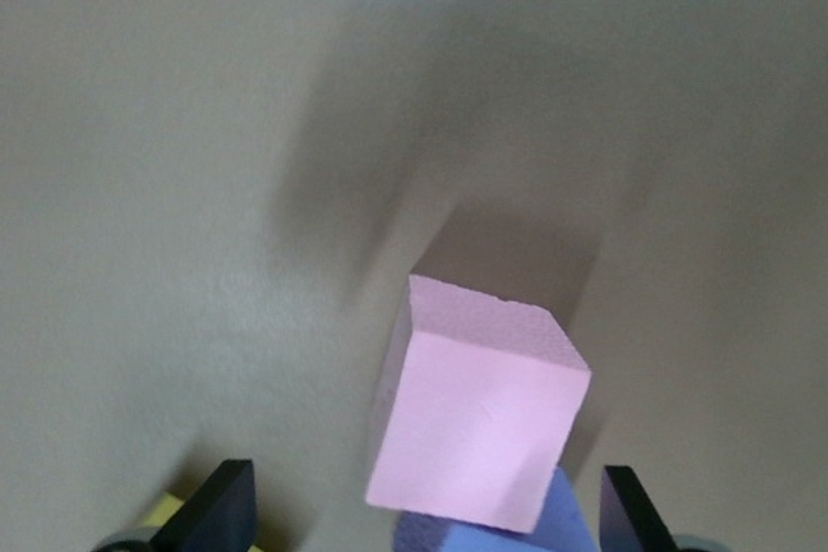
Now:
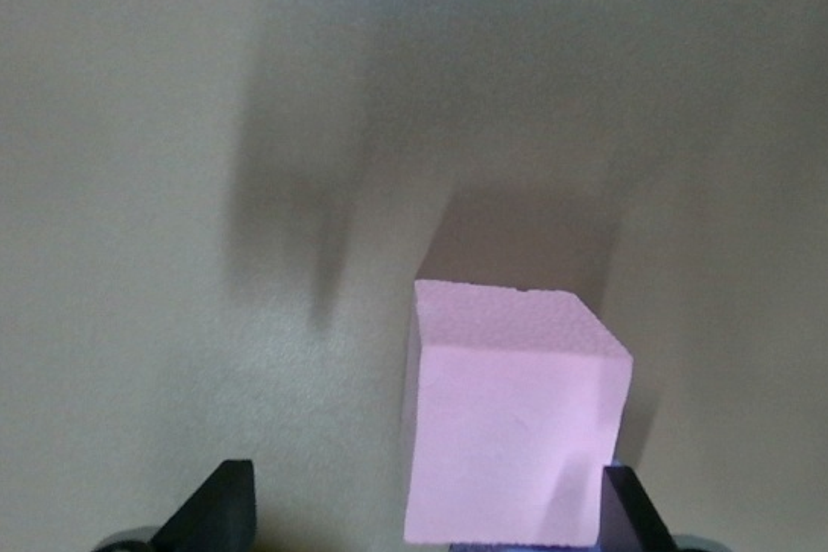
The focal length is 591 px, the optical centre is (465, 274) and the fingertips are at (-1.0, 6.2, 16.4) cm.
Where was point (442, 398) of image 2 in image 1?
[422, 379]
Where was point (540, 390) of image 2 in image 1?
[508, 387]
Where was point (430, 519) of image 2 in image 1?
[392, 487]
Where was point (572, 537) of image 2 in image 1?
[515, 523]
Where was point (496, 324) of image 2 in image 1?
[477, 324]
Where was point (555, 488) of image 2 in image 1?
[507, 477]
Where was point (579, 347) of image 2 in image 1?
[547, 356]
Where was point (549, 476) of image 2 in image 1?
[503, 465]
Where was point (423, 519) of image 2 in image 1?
[385, 486]
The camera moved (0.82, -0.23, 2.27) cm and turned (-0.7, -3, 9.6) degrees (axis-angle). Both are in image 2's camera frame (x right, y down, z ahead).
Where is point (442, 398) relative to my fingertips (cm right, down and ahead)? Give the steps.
In image 1: (422, 379)
Lens distortion: small
Without the rotation = (422, 379) rotated by (0.7, 3, -9.6) degrees = (470, 375)
Parallax in x = 470 - 442 = 28 px
Pixels from centre = 470 - 465 = 5 px
Depth = (focal length * move right - pixels from centre * move ahead) / parallax = (591 * 0.82 - 5 * 2.27) / 28 = (484.62 - 11.35) / 28 = 473.27 / 28 = 16.9 cm
Right of the camera = (x - centre x) * depth / focal length = (442 - 465) * 16.9 / 591 = -0.7 cm
Down from the camera = (y - centre y) * depth / focal length = (398 - 274) * 16.9 / 591 = 3.5 cm
From the fingertips = (right, down, depth) - fingertips = (-0.7, 3.5, 16.9) - (-1.0, 6.2, 16.4) = (0.3, -2.7, 0.5) cm
If I closed now, would that point be between the fingertips? no
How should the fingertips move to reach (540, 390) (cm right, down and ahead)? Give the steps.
In image 1: (508, 387)
Lens distortion: small
Without the rotation = (508, 387) rotated by (0.7, 3, -9.6) degrees = (557, 369)
Parallax in y = 369 - 390 = -21 px
Pixels from centre = 369 - 274 = 95 px
Depth = (focal length * move down - pixels from centre * move ahead) / parallax = (591 * (-0.23) - 95 * 2.27) / (-21) = (-135.93 - 215.65) / (-21) = -351.58 / (-21) = 16.7 cm
Right of the camera = (x - centre x) * depth / focal length = (540 - 465) * 16.7 / 591 = 2.1 cm
Down from the camera = (y - centre y) * depth / focal length = (390 - 274) * 16.7 / 591 = 3.3 cm
From the fingertips = (right, down, depth) - fingertips = (2.1, 3.3, 16.7) - (-1.0, 6.2, 16.4) = (3.1, -2.9, 0.3) cm
If I closed now, would that point be between the fingertips? no
